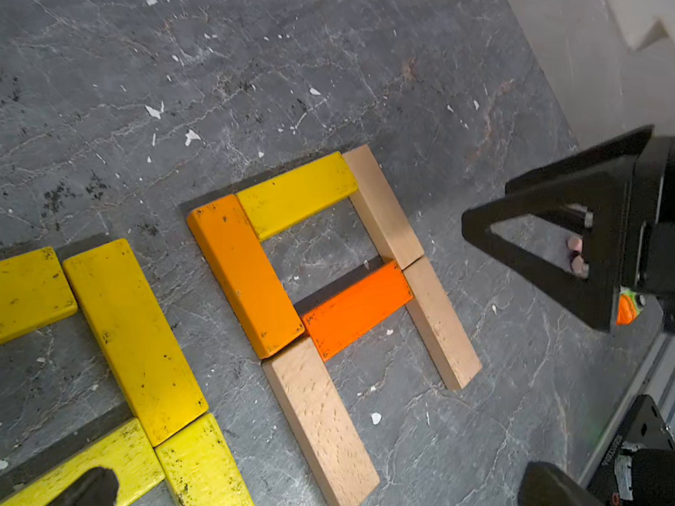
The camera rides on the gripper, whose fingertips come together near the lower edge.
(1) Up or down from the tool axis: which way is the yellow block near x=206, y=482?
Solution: It's down.
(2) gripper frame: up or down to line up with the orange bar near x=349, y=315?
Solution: Move down.
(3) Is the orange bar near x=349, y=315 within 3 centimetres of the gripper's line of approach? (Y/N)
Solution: N
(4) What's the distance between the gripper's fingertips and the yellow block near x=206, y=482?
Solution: My estimate: 12.5 centimetres.
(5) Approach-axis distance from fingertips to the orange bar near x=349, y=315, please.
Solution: 16.2 centimetres.
